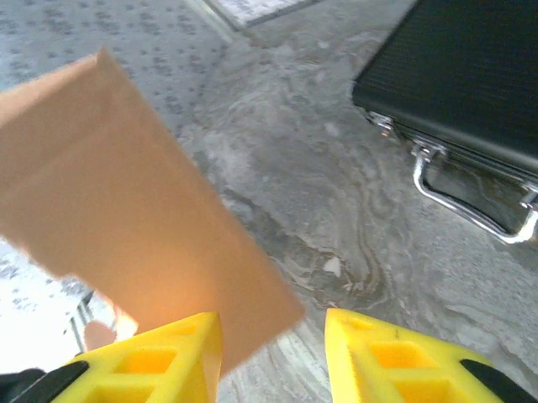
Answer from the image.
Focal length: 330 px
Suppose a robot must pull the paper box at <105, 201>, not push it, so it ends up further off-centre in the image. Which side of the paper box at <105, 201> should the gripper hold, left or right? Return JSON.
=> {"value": "left"}
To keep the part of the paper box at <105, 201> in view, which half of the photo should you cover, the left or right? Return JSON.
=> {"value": "right"}
